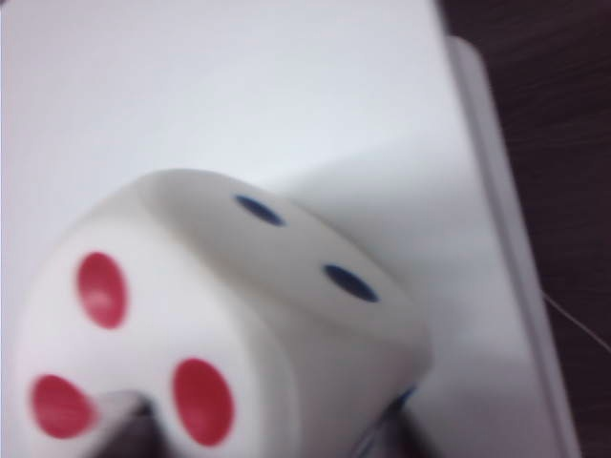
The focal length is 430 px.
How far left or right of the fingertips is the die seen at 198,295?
Left by 0.013 m.
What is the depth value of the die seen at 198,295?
Approximately 0.084 m.
